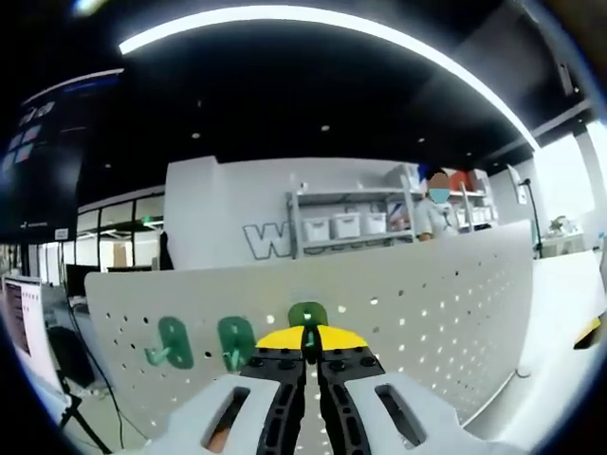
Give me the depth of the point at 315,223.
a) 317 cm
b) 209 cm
b) 209 cm

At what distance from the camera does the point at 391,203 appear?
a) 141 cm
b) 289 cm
b) 289 cm

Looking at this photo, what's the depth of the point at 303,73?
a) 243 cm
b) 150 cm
b) 150 cm

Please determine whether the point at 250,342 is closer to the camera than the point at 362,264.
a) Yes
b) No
a) Yes

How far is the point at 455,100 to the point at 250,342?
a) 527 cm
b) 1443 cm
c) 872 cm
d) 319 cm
d) 319 cm

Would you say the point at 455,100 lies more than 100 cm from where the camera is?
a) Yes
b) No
a) Yes

